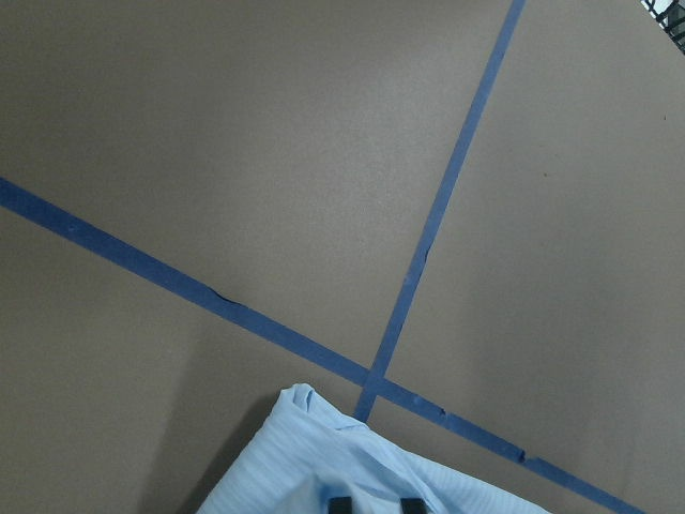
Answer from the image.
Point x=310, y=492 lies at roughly 21.3 cm from the camera.
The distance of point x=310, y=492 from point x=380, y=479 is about 3.5 cm.
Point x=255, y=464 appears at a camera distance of 21.7 cm.
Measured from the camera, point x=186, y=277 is 25.1 cm away.
